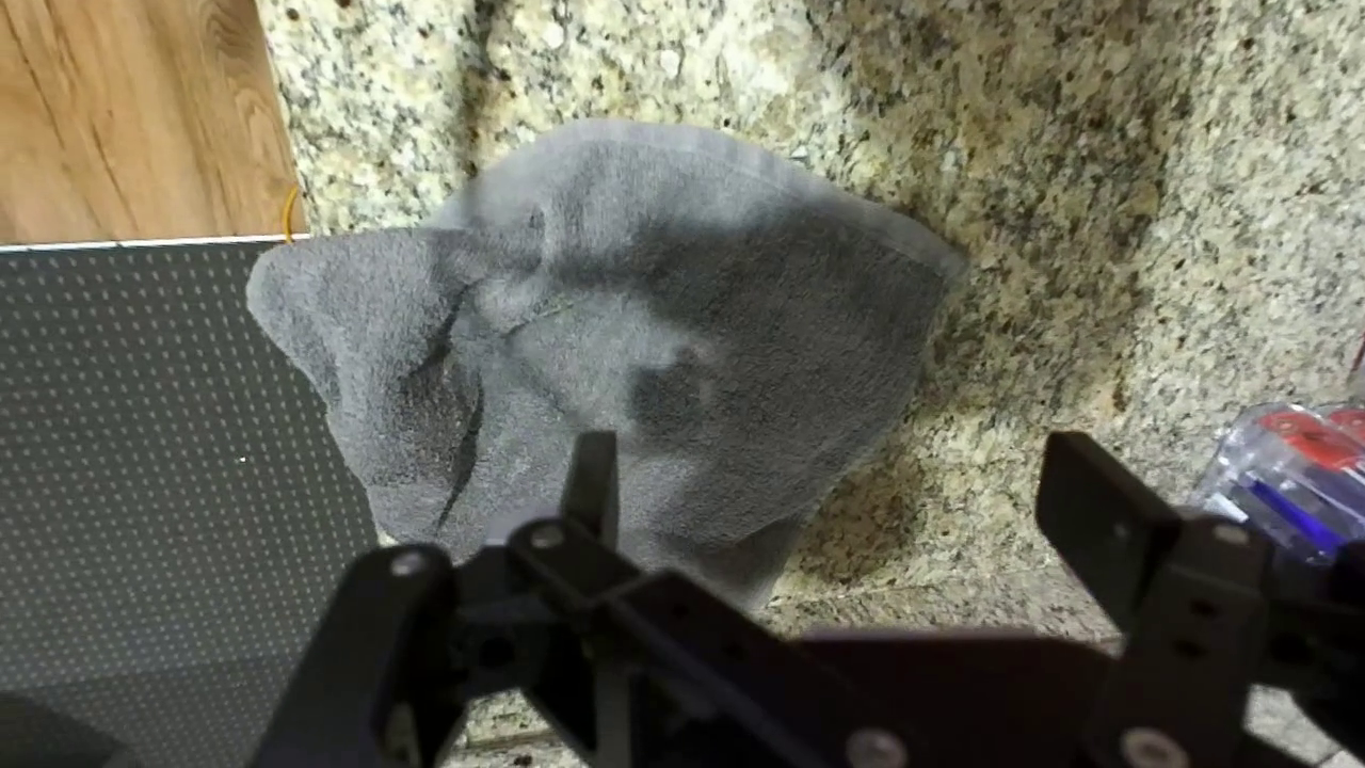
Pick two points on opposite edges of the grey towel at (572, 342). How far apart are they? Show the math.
Actual span ≈ 35.7 cm
Edge pixels: (247, 287), (911, 400)
Span in pixels = √((911 - 247)² + (400 - 287)²) = 674 px
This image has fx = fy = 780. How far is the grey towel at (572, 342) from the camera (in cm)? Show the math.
Depth = focal length × actual span / span in pixels = 780 × 35.7 / 674 = 41.3 cm
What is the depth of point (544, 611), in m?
0.109
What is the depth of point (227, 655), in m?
1.642
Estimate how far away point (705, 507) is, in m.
0.490
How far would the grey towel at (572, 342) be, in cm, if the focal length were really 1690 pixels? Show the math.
Depth = focal length × actual span / span in pixels = 1690 × 35.7 / 674 = 89.5 cm
